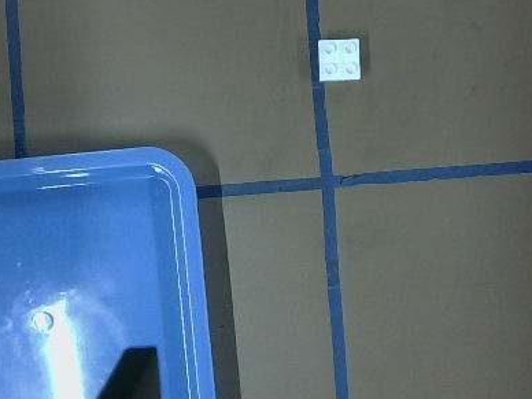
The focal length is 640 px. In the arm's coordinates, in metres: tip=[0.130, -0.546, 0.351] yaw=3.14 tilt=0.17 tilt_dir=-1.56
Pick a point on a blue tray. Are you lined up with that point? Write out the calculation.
Blue tray: pixel (14, 274)
Spot straight below the gripper: (323, 229)
Gap right in the image ~ -0.250 m
Gap up in the image ~ -0.031 m
Image right, in the arm's axes = (cos(yaw), sin(yaw)) = (cos(3.14), sin(3.14)) = (-1.000, 0.002)
Image up, in the arm's axes = (-sin(yaw), cos(yaw)) = (-0.002, -1.000)
Move = gap right * image right + gap up * image up = -0.250 * (-1.000, 0.002) + (-0.031) * (-0.002, -1.000) = (0.250, 0.030) m
Target = tip + move = (0.130, -0.546) + (0.250, 0.030) = (0.380, -0.516) m
Distance to move = sqrt(0.250**2 + 0.030**2) = 0.252 m
Lined up (within 0.02 m)? 0.252 >= 0.02, so no
